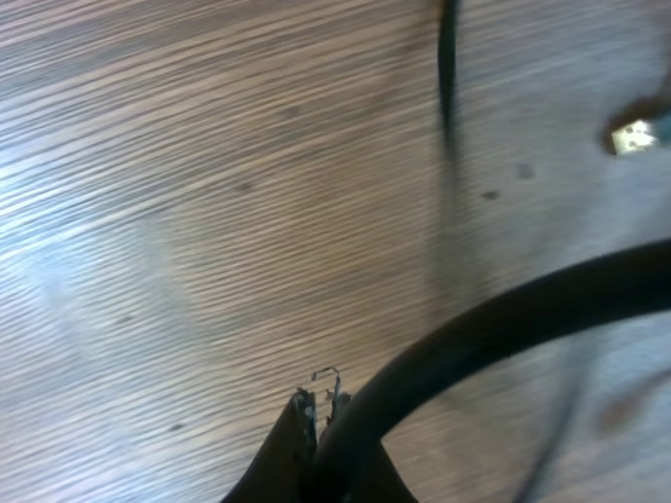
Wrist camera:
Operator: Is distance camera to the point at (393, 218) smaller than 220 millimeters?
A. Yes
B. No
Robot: A
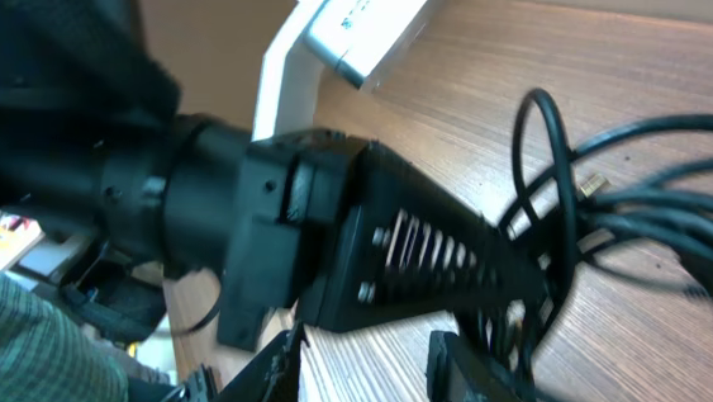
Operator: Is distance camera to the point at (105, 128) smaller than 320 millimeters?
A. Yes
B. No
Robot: A
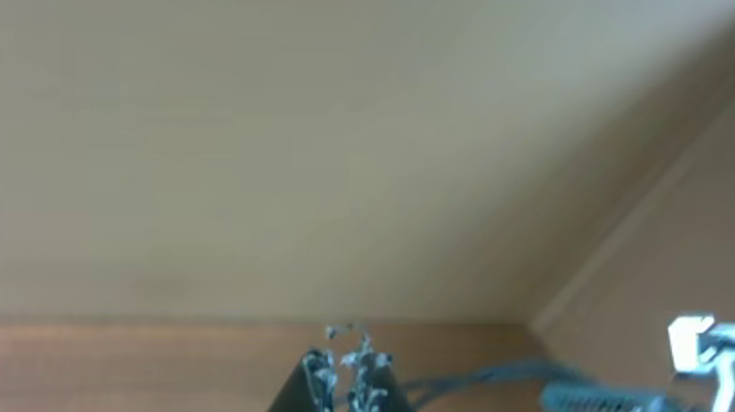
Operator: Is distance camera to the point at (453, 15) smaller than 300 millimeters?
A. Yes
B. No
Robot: B
